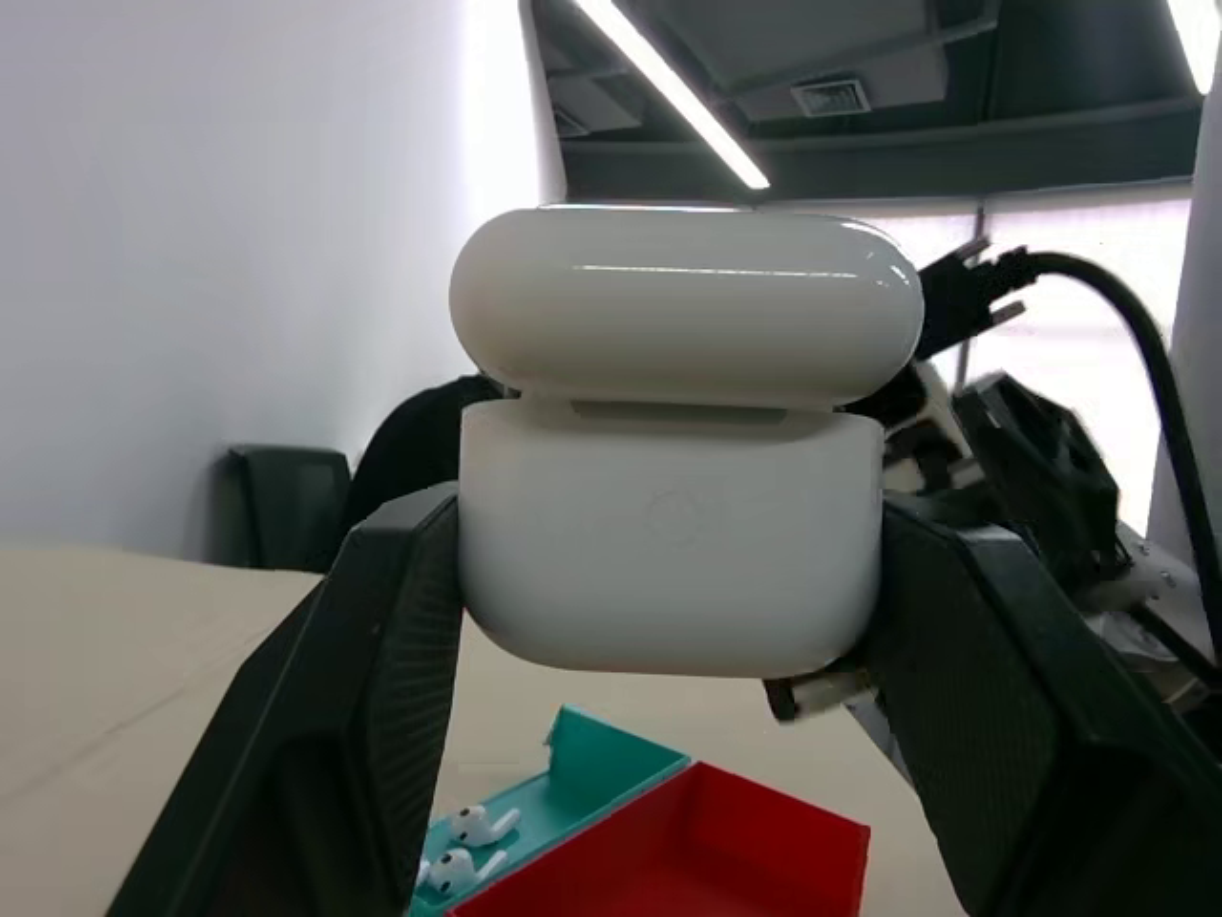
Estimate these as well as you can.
Quick check: width of the case (inches)?
2.0
Report the depth value at the case. Measure in inches.
3.4
